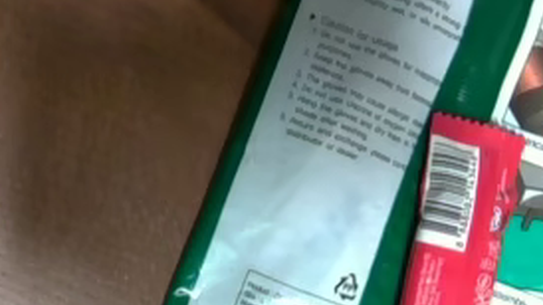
Input: Say the depth of the spot at x=183, y=127. (Unit: cm) No need to be exact. Reply in plain English.
Output: Looks like 20 cm.
Input: How far is the spot at x=409, y=6 from where the picture was taken? (Unit: cm) No need to be exact. Reply in plain English.
Output: The depth is 21 cm.
Input: I want to know how far the spot at x=512, y=181 is from the camera. (Unit: cm) No need to be exact. Reply in plain English.
Output: The depth is 21 cm.
Input: How far away from the viewer does the spot at x=84, y=161 sit? (Unit: cm) No need to be exact. Reply in plain English.
Output: Estimated at 19 cm.
Input: From the camera's point of view, is the spot at x=14, y=90 more than 40 cm away?
Output: nope
Input: how far away is the spot at x=458, y=163 from the camera in this shot
(Unit: cm) No need to be exact. Reply in plain English.
Output: About 21 cm from the camera.
Input: depth of the spot at x=143, y=201
(Unit: cm) No need to be exact. Reply in plain English.
Output: The spot at x=143, y=201 sits about 20 cm away.
